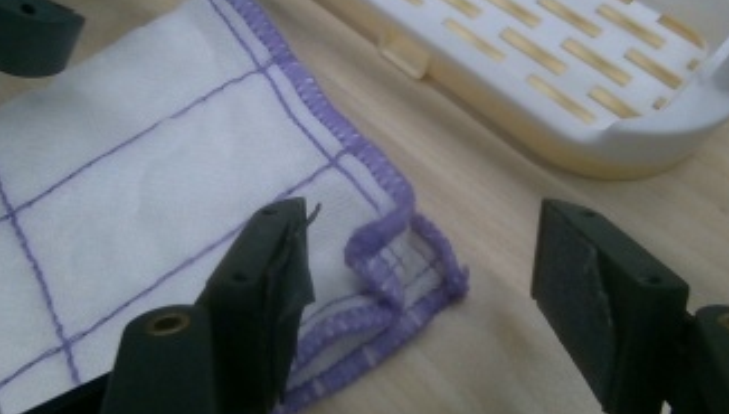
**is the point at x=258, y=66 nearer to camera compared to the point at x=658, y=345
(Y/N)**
N

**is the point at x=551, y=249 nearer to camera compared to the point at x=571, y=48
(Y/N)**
Y

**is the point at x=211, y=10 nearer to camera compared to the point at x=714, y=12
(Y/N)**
N

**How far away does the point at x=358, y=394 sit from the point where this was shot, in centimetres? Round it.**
approximately 12 centimeters

